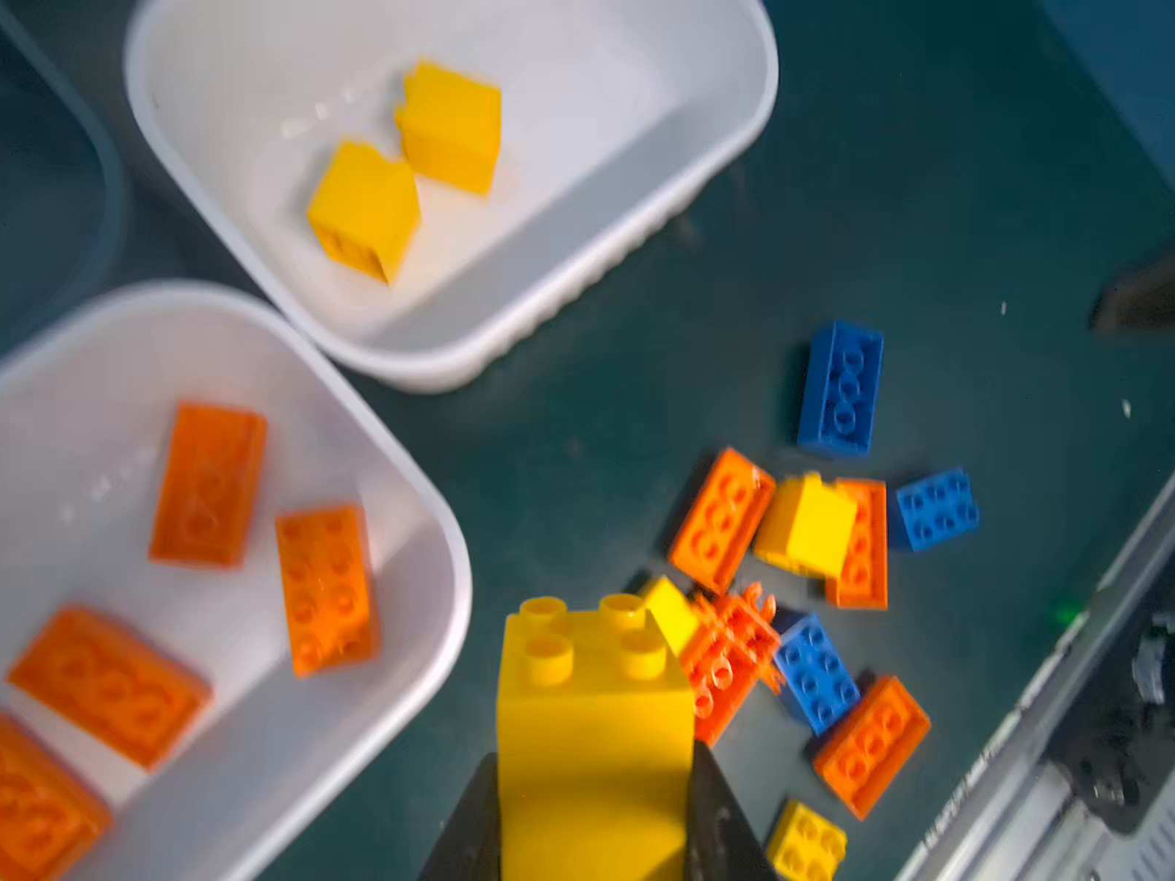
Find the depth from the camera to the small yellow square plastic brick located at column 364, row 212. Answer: 21.2 cm, roughly.
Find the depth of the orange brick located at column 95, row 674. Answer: 19.5 cm, roughly.
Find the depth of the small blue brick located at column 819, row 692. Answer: 25.8 cm, roughly.
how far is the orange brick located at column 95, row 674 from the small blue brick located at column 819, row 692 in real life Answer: It's about 32.4 cm.
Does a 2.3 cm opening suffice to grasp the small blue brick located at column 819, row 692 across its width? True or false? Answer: False.
